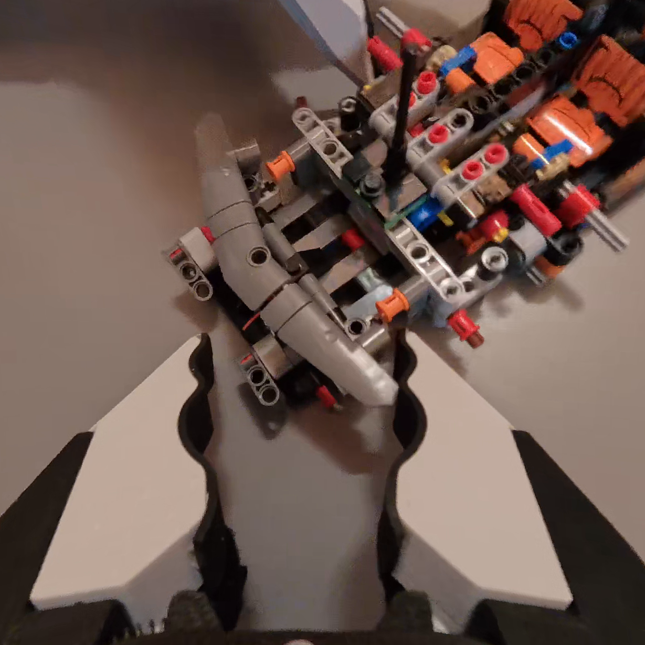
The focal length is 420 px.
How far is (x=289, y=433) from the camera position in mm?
150

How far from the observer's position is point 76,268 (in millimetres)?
183

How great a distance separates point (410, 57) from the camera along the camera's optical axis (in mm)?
121

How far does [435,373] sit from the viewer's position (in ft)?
0.361

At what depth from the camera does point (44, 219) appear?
19.3 cm

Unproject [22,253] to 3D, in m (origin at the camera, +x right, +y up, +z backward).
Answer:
(-0.135, 0.028, -0.188)

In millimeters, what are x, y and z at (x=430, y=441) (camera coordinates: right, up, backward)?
(22, -26, -86)

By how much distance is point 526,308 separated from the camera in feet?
0.508

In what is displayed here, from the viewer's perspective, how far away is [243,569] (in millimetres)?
136

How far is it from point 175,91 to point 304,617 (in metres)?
0.224

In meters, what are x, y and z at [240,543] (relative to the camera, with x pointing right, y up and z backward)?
(-0.030, -0.080, -0.139)

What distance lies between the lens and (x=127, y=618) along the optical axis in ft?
0.181

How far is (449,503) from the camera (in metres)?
0.072
